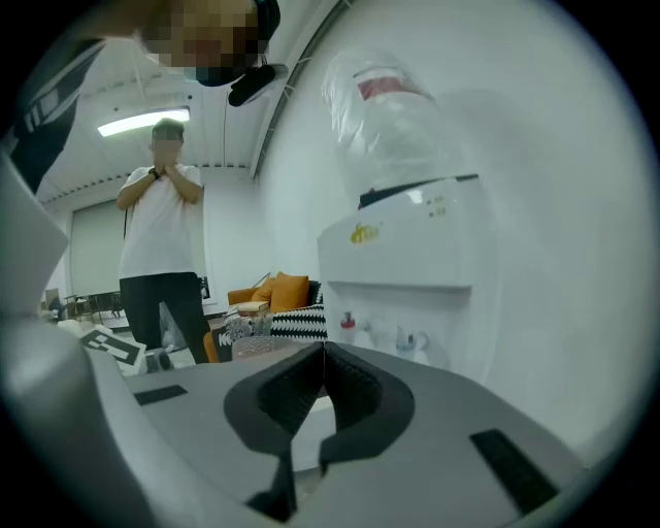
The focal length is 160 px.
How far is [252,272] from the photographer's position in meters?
2.550

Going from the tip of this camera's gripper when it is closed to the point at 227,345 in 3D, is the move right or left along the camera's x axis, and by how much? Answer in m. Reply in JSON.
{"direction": "left", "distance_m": 0.375}

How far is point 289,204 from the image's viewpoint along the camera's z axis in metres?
1.353

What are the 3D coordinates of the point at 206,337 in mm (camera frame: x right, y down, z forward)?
(-484, 293, 493)

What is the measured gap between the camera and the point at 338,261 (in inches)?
10.69

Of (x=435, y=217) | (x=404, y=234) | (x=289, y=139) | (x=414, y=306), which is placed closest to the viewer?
(x=435, y=217)

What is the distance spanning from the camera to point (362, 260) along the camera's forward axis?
222 mm

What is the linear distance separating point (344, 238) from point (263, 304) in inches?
47.73

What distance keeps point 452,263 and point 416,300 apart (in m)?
0.086

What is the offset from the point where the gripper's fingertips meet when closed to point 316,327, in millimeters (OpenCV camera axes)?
(-49, 230, 559)

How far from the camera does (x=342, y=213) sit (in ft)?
2.517

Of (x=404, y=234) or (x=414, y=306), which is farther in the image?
(x=414, y=306)

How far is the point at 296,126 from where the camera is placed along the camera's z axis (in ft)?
3.760

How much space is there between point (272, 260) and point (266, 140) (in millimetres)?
1848

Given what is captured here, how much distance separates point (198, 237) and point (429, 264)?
3.306m

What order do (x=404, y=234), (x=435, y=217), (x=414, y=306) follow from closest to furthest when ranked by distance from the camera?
(x=435, y=217) < (x=404, y=234) < (x=414, y=306)

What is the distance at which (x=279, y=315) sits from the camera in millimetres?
649

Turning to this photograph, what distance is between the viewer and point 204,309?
2185mm

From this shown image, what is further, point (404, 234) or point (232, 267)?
point (232, 267)

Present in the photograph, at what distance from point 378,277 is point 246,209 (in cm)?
303.5

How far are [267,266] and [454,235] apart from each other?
2.621 m

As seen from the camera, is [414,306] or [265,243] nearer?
[414,306]

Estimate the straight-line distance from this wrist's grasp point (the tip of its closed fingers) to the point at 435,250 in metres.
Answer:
0.130

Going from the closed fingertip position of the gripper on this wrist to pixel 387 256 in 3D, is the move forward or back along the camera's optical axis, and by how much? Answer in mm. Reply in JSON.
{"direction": "forward", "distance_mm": 78}

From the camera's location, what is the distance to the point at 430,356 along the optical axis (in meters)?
0.175

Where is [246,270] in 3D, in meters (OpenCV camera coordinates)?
(-1.414, 0.115, 2.520)

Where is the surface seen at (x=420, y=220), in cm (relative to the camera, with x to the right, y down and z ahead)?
(9.2, -4.4, 14.1)
